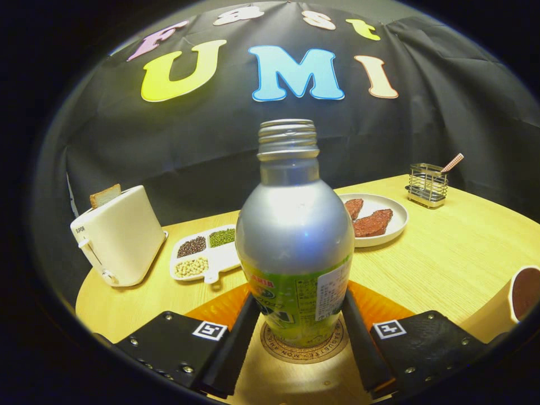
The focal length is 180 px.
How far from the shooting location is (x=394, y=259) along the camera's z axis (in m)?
0.188

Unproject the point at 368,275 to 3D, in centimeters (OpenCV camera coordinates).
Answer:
(11.3, 10.0, 17.7)

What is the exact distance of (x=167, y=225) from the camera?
1.708 ft

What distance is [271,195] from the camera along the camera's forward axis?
0.081 metres

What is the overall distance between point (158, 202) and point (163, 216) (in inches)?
1.98

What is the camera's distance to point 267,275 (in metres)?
0.077

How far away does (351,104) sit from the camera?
0.506 m

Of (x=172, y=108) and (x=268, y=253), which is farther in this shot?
(x=172, y=108)

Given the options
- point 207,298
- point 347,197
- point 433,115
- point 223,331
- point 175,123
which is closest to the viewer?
point 223,331

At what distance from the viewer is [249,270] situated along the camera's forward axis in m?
0.085

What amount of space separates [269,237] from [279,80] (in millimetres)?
581

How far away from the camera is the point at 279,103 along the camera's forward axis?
1.558ft

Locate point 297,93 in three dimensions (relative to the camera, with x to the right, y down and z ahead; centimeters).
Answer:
(6.6, -38.9, 47.1)

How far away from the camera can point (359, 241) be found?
0.224 m

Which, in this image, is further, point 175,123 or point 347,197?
point 175,123

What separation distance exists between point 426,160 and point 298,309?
0.971 metres

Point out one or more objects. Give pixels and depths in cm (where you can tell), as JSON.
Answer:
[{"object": "wooden table", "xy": [459, 253]}, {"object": "round cork coaster", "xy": [302, 352]}, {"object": "silver bottle", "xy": [295, 236], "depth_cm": 7.2}, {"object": "white toaster", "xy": [118, 236]}, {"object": "wire holder", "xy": [427, 184]}, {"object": "orange mat", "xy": [216, 309], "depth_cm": 9.4}]

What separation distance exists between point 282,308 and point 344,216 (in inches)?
2.64
